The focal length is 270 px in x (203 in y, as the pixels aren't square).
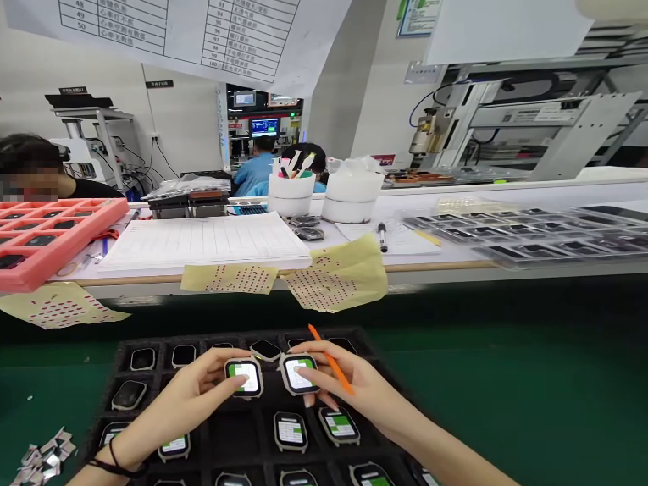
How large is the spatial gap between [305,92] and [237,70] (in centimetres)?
6.2

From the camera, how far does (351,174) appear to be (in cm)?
51.8

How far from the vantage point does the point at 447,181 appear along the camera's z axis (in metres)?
1.302

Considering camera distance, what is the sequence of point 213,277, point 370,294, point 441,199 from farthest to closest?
point 441,199, point 370,294, point 213,277

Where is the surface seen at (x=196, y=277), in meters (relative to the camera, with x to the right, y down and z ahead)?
(-0.153, 0.058, 0.312)

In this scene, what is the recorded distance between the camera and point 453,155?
162.5cm

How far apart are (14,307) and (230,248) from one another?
1.113ft

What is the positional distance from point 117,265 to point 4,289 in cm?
13.8

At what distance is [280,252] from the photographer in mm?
395

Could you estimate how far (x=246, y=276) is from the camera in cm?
34.8

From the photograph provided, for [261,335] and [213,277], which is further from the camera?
[261,335]

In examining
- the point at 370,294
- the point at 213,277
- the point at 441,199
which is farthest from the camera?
the point at 441,199

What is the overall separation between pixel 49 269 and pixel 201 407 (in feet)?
0.933

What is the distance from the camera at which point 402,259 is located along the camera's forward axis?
0.433 meters

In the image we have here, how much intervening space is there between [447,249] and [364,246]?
176 mm

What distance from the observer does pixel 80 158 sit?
1675 mm

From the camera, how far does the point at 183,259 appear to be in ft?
1.111

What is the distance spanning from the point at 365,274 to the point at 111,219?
467mm

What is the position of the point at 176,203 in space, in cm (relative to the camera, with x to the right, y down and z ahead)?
(-28.3, -11.0, 49.0)

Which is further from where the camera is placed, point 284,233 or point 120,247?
point 284,233

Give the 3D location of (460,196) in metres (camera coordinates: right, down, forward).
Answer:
(0.286, -0.141, 0.784)

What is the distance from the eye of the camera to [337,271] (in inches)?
14.85

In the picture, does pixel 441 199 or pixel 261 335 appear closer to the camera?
pixel 261 335
